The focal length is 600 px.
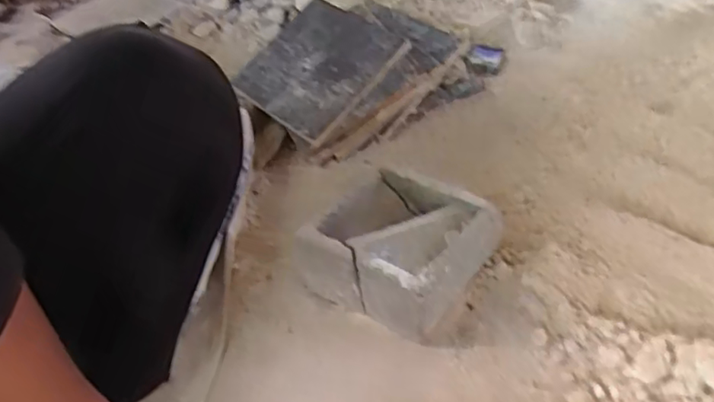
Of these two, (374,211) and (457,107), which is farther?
(457,107)

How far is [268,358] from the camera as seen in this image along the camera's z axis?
0.767 meters

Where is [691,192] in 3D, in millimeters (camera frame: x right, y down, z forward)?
(479, -13, 857)

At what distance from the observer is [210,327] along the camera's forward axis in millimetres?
777

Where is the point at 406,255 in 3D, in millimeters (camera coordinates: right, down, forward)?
(62, 67, 741)

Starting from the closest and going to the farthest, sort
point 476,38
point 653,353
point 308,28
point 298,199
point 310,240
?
point 653,353
point 310,240
point 298,199
point 308,28
point 476,38

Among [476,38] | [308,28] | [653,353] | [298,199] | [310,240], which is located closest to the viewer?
[653,353]

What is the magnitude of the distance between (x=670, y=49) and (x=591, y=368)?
0.815 meters

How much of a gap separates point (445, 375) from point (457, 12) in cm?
85.2

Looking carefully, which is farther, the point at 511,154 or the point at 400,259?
the point at 511,154

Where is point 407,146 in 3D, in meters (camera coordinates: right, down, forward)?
(0.087, -0.094, 1.032)

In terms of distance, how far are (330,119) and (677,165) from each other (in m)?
0.535

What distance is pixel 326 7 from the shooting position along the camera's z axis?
3.602 feet

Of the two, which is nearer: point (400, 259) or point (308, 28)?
point (400, 259)

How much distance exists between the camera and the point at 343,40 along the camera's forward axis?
1.031m

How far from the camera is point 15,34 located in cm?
143.2

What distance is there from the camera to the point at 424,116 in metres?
1.106

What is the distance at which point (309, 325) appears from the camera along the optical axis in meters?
0.779

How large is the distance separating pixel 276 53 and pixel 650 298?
72.0cm

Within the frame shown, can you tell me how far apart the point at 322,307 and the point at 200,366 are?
0.169m

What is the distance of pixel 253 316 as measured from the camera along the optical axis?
806 millimetres

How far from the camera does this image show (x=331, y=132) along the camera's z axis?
38.96 inches

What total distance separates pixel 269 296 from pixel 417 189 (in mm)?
254
